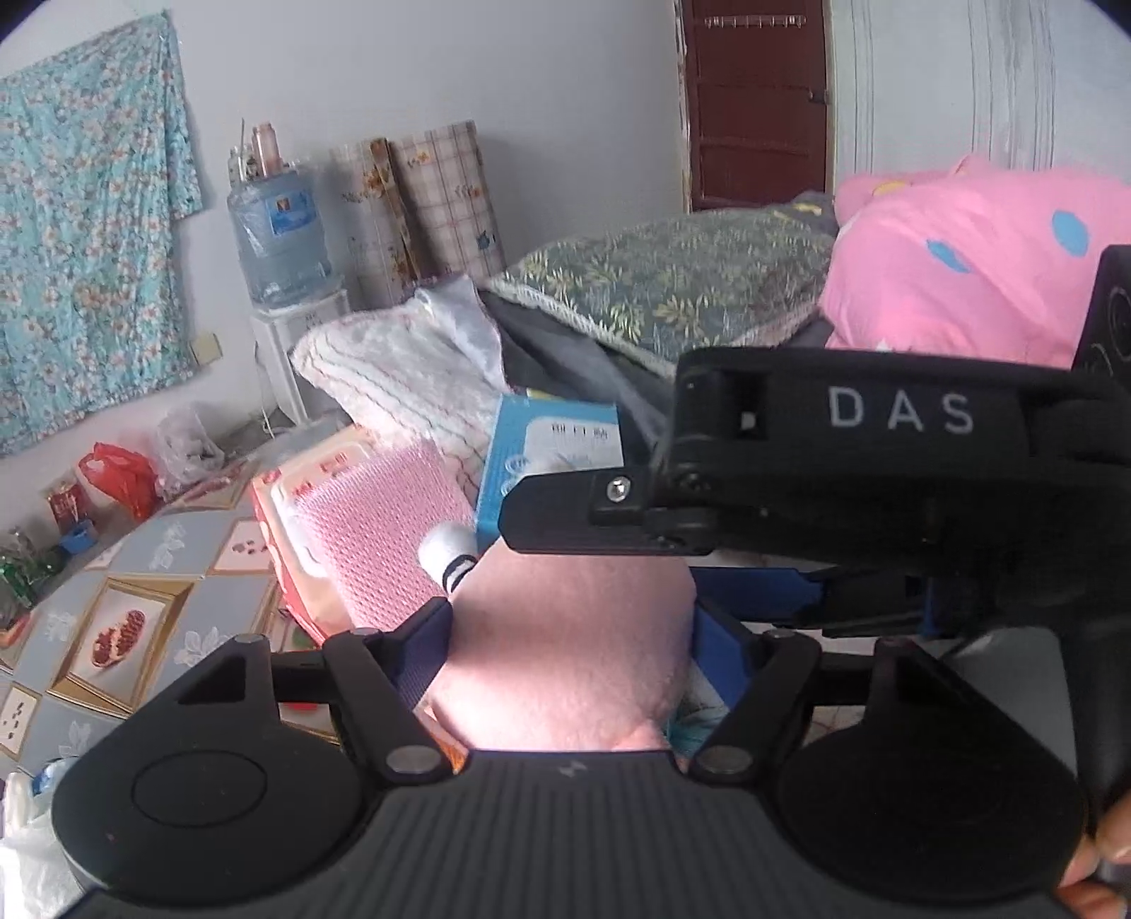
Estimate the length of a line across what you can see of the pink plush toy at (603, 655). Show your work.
Real span ~ 6.2 cm
Endpoints: (451, 641), (689, 664)
Span in the image = sqrt((689 - 451)**2 + (664 - 641)**2) = 239 px
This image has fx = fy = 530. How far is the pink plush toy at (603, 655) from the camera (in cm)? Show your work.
Distance = focal length * real span / span in the image = 530 * 6.2 / 239 = 13.7 cm
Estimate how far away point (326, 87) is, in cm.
112.5
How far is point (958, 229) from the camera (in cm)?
37.0
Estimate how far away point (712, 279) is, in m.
0.513
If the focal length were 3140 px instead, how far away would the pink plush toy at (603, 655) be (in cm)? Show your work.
Distance = focal length * real span / span in the image = 3140 * 6.2 / 239 = 81.5 cm
